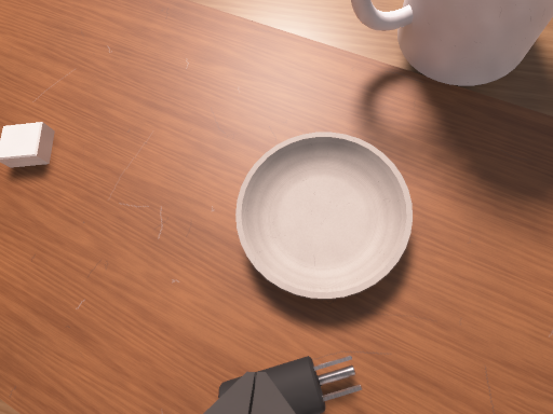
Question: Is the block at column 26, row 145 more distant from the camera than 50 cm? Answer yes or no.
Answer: No.

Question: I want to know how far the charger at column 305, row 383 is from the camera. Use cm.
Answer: 16.4

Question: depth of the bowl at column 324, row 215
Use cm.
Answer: 21.1

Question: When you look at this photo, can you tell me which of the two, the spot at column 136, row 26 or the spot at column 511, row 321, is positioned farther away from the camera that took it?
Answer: spot at column 136, row 26

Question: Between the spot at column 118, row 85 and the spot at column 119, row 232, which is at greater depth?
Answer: spot at column 118, row 85

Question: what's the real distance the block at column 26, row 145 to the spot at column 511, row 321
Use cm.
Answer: 29.2

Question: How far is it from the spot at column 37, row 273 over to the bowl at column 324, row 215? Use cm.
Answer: 17.1

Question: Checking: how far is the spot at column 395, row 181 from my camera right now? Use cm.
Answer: 20.0

